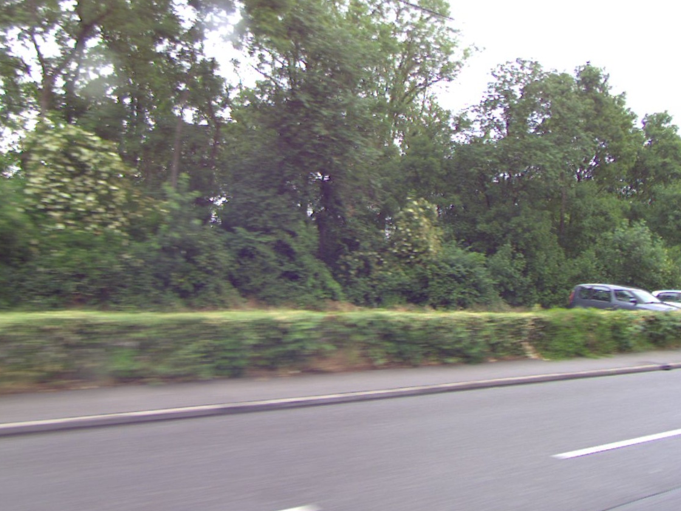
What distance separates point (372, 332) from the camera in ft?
36.4

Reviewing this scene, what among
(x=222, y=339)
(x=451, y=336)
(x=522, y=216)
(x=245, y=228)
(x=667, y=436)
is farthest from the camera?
(x=522, y=216)

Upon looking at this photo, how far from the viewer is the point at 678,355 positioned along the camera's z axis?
1518cm

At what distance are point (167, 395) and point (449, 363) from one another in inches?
219

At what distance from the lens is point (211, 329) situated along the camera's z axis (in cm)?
889

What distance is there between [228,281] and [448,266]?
40.6 ft

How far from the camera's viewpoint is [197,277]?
2245 centimetres

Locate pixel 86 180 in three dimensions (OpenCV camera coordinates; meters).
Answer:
(-8.79, -2.52, 20.01)

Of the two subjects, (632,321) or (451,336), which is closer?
(451,336)

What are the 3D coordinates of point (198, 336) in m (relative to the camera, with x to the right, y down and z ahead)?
(-2.13, 1.18, 8.77)

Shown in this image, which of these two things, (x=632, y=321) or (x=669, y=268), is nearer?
(x=632, y=321)

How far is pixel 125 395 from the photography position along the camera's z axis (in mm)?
7356

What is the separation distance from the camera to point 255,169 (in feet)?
87.2

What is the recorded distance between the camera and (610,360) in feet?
44.0

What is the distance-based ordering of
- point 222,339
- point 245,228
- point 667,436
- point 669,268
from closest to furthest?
point 667,436 → point 222,339 → point 245,228 → point 669,268

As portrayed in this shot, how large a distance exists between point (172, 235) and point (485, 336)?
1223cm

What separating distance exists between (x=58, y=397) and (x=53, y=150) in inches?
587

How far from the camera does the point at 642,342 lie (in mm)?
17033

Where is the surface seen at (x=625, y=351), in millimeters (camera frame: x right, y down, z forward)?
(6742, 2241, 15134)

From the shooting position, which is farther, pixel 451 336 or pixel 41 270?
pixel 41 270

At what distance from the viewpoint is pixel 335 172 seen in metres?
33.0

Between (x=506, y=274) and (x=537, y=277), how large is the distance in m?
2.28

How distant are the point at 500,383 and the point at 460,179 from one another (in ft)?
108
